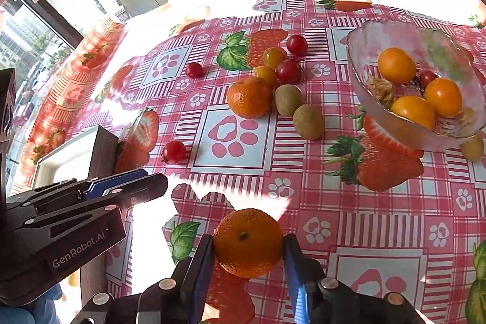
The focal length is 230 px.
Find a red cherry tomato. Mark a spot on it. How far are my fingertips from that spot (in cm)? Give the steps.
Where the fingertips would meet: pixel (248, 246), depth ≈ 12.9 cm
Red cherry tomato: pixel (173, 152), depth ≈ 19.8 cm
Ahead = object depth − fingertip depth = 19.8 − 12.9 = 6.9 cm
Right of the fingertips ≈ -6.8 cm
Down from the fingertips ≈ -6.5 cm
Total distance = √(ahead² + right² + down²) = √(6.9² + (-6.8)² + (-6.5)²) = 11.7 cm
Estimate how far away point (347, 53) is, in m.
0.13
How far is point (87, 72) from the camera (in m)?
0.36
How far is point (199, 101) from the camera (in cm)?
22.6
